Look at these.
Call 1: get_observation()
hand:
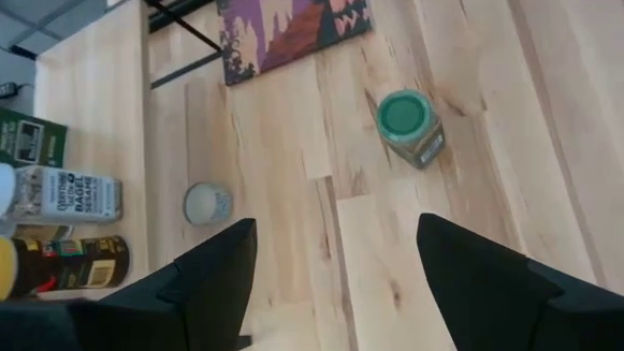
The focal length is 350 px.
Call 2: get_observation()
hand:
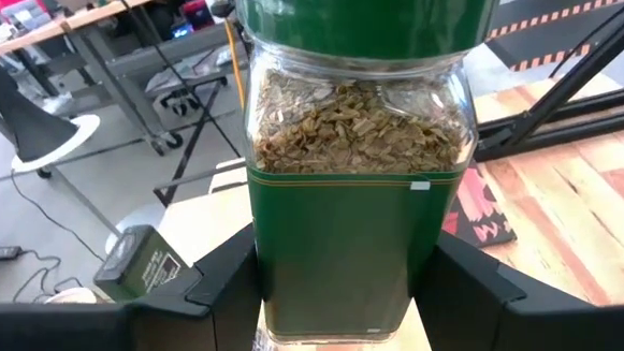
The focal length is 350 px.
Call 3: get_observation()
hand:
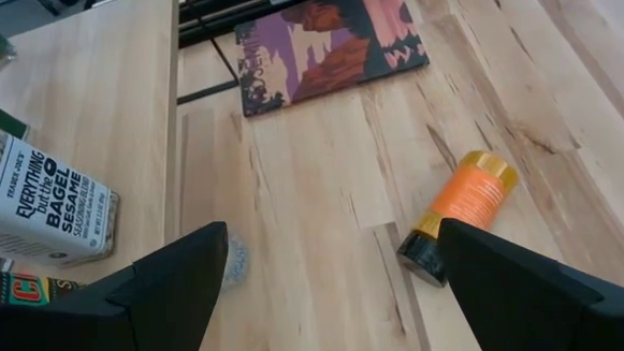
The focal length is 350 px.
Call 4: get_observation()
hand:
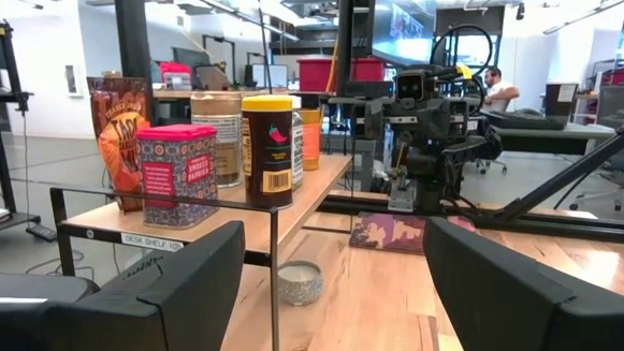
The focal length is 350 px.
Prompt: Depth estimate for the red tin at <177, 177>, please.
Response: 10.9 inches

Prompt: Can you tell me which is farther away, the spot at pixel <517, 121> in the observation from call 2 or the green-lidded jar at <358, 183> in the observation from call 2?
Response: the spot at pixel <517, 121> in the observation from call 2

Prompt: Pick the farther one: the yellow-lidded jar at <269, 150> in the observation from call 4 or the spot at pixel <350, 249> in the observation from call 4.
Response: the spot at pixel <350, 249> in the observation from call 4

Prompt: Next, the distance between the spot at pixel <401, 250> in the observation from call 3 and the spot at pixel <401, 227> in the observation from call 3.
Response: 1.7 inches

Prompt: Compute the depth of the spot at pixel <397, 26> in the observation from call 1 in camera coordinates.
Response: 16.1 inches

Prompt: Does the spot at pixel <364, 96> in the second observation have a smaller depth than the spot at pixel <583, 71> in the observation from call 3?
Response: yes

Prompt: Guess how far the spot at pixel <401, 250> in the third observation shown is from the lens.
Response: 10.9 inches

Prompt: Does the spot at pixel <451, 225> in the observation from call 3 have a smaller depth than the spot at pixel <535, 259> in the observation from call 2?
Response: yes

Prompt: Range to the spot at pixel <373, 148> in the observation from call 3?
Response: 14.1 inches

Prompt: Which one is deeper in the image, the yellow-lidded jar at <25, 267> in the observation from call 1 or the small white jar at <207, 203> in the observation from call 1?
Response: the small white jar

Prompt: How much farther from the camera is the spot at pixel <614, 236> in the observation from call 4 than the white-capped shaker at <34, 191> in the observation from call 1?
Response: 14.3 inches

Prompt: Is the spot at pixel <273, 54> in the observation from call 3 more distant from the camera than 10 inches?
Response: yes

